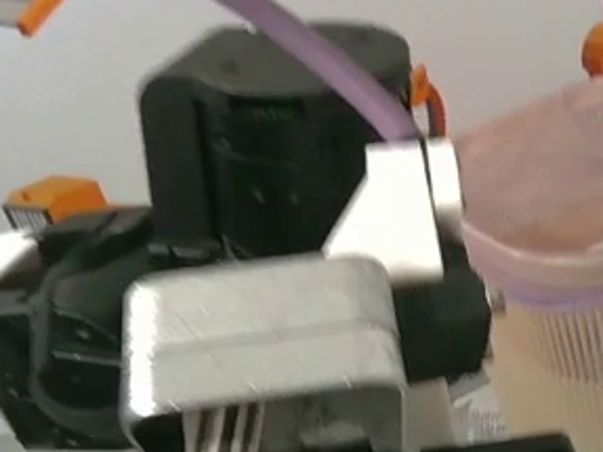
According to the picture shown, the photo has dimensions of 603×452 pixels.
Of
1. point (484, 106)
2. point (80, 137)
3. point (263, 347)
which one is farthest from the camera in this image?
point (484, 106)

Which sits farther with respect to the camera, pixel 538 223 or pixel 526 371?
pixel 538 223

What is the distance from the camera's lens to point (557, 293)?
1.607 ft

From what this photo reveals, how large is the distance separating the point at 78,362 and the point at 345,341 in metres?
0.141

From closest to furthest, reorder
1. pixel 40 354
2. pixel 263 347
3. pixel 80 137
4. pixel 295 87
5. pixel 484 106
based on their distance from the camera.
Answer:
pixel 263 347, pixel 295 87, pixel 40 354, pixel 80 137, pixel 484 106

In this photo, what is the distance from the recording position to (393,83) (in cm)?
20.0

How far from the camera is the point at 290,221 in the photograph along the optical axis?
0.208 m

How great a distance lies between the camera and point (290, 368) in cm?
12.0

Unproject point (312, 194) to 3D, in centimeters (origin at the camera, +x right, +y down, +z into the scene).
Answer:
(0.3, -0.8, 20.4)

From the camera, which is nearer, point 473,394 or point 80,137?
point 80,137

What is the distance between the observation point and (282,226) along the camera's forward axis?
210mm

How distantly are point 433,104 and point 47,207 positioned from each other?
36.4cm

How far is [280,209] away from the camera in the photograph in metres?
0.207

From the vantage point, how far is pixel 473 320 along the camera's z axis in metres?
0.124

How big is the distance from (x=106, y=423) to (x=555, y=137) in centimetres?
53.4

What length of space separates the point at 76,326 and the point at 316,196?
87 millimetres

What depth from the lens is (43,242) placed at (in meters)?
0.295

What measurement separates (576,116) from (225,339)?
0.621 metres

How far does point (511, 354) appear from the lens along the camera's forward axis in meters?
0.583

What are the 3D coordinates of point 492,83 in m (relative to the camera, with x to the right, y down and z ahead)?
(0.191, -0.142, 0.807)

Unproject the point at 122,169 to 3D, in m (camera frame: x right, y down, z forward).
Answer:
(-0.151, -0.049, 0.733)

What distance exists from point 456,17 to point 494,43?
0.050m

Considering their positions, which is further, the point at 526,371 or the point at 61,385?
the point at 526,371
